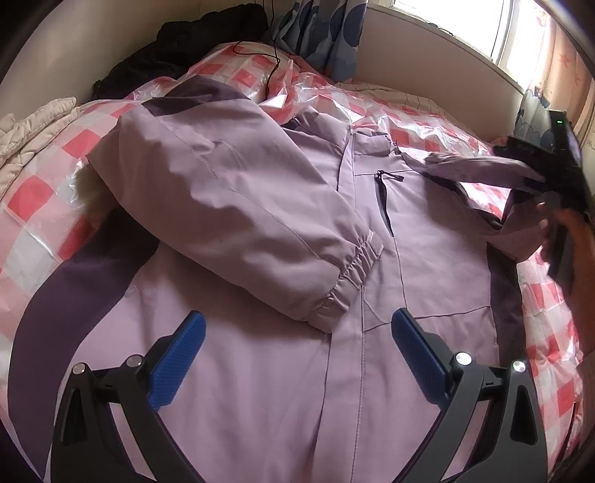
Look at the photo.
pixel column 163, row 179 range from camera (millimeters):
159
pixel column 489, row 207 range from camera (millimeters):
389
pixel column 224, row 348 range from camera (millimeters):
151
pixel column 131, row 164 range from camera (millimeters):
165
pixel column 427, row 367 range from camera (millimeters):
71
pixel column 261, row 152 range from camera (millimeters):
195
